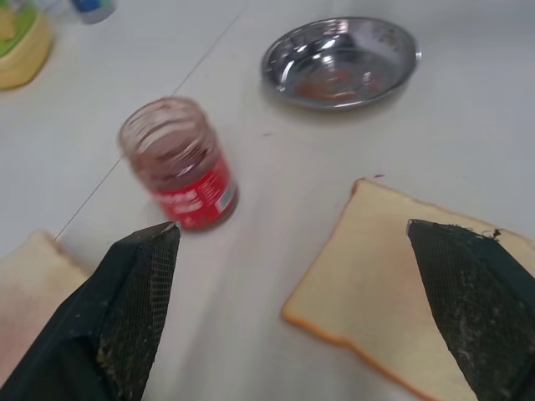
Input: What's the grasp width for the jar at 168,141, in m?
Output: ~0.051 m.
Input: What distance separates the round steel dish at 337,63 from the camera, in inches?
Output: ~12.8 in.
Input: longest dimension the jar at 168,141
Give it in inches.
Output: ~3.5 in.
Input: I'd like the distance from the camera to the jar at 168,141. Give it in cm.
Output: ~19.4 cm.
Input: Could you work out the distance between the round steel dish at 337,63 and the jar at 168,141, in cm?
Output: ~21.2 cm.
